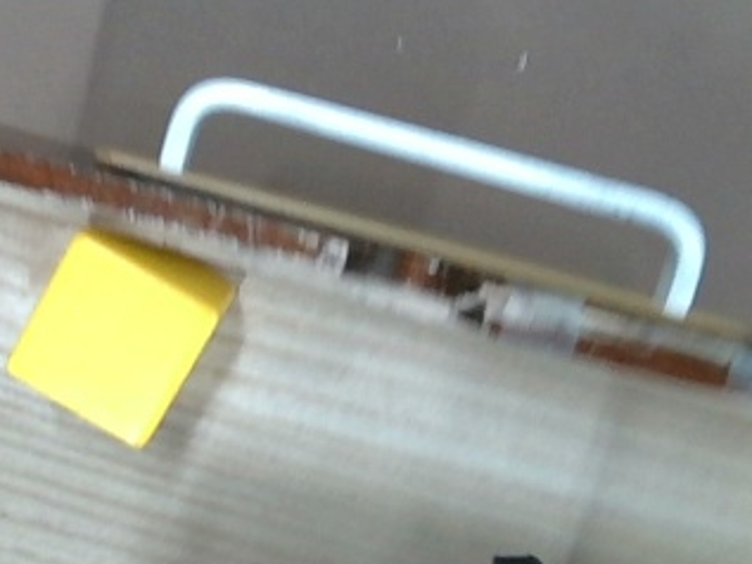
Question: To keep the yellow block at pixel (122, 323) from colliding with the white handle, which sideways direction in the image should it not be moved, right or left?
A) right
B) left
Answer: A

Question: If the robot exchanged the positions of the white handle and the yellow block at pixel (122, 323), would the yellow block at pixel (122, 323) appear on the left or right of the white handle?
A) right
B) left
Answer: A

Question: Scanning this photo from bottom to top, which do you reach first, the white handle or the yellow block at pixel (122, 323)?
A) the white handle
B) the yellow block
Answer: B

